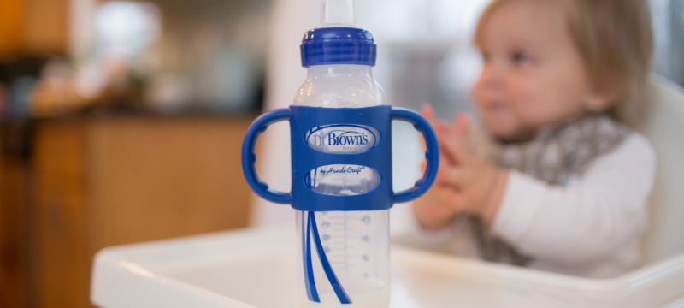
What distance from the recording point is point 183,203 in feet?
6.77

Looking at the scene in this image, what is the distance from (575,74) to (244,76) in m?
1.77

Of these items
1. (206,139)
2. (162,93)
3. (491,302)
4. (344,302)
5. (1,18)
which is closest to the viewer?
(344,302)

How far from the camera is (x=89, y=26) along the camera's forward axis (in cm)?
385

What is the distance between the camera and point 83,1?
380 centimetres

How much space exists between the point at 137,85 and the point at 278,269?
2307 mm

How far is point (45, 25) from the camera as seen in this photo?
144 inches

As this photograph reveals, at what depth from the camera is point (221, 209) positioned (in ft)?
6.94

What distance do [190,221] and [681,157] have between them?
169 cm

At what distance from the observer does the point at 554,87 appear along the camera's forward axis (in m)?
0.77

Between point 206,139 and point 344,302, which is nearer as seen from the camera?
point 344,302

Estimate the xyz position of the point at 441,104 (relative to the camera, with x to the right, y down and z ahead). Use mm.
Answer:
(350, -173, 1959)

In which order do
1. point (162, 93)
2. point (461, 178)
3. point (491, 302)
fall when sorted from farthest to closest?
point (162, 93) > point (461, 178) > point (491, 302)

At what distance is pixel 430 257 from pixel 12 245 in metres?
2.57

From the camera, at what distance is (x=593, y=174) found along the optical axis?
27.9 inches

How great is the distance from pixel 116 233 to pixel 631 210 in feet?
5.55

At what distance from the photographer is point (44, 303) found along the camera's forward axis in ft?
7.68

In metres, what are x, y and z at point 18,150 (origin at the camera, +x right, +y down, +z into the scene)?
(-1.51, -0.02, 2.61)

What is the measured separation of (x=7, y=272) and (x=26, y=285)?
0.17 meters

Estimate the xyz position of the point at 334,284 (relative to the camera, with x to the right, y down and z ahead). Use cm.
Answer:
(-1, 9, 39)

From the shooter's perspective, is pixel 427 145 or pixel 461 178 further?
pixel 461 178

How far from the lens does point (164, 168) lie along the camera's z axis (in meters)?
2.03
